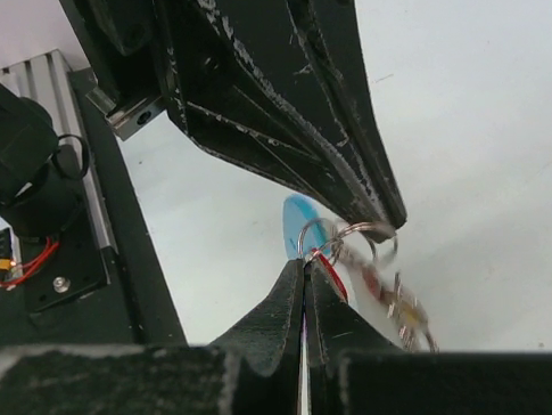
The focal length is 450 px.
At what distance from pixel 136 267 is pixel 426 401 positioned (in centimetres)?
41.9

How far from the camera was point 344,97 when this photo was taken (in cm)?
12.5

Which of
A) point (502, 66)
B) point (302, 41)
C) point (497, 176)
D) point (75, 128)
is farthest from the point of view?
point (75, 128)

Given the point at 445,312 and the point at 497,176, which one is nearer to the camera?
the point at 445,312

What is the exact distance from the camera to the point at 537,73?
1.617 ft

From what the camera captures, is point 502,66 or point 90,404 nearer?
point 90,404

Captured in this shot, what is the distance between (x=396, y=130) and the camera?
473 mm

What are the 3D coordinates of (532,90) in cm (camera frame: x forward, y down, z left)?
(47.9, -13.1, -28.6)

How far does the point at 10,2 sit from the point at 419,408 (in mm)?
718

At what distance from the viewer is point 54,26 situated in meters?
0.63

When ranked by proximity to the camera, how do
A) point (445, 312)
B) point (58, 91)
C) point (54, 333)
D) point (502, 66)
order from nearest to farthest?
point (445, 312) < point (54, 333) < point (502, 66) < point (58, 91)

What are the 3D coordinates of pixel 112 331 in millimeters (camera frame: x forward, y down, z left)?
(380, 104, 137)

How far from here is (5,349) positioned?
0.39m

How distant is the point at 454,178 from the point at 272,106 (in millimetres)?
335

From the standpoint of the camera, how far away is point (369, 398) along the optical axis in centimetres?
3.2

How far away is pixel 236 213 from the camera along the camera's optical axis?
0.44 metres

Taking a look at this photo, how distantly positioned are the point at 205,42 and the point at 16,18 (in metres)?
0.61

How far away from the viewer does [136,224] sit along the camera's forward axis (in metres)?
0.46

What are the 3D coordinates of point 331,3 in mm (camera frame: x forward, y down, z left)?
(114, -52, -14)

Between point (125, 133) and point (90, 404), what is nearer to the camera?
point (90, 404)

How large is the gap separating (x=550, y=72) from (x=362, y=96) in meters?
0.48

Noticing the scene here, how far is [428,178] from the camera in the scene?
1.409 feet

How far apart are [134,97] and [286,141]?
52 mm
